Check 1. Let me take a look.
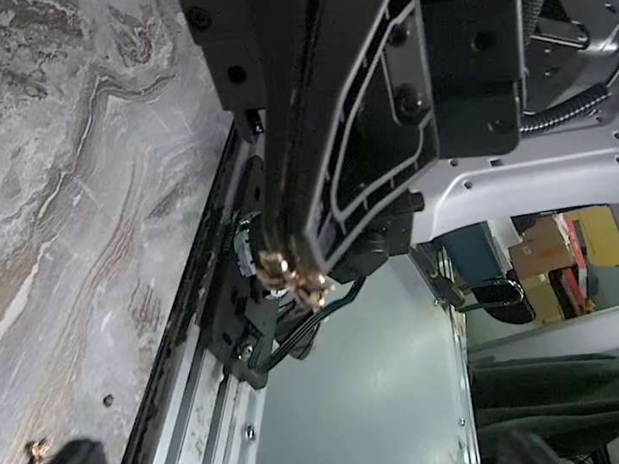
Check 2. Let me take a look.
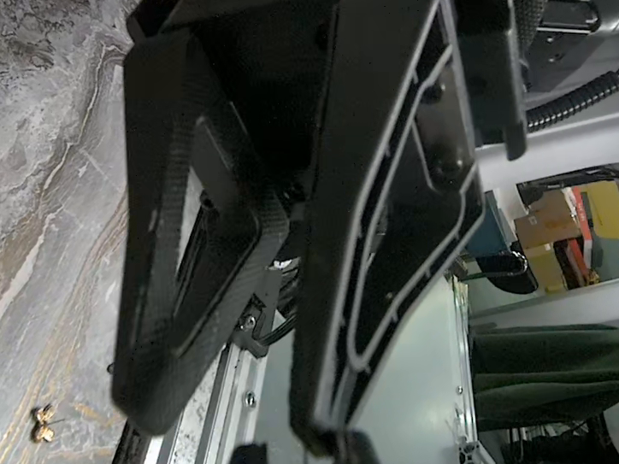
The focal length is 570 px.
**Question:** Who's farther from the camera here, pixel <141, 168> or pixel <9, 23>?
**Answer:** pixel <9, 23>

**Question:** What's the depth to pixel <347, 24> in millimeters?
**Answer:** 114

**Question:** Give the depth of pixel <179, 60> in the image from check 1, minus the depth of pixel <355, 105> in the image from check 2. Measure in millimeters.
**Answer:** 386

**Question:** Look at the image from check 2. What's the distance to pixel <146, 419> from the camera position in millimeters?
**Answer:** 118

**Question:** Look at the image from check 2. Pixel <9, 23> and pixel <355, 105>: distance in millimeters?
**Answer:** 296

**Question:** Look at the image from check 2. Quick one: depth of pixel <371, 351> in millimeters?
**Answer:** 121

